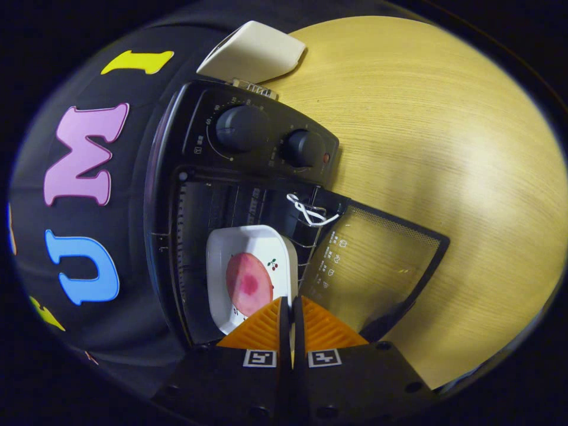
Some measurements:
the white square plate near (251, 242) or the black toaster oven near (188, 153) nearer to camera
black toaster oven
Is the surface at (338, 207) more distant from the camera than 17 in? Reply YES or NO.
NO
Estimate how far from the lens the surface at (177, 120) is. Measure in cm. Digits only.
9.5
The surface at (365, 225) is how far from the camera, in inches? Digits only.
8.5
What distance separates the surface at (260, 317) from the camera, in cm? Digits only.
11.0
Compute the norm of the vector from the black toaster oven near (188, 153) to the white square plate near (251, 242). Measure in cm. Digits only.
12.5
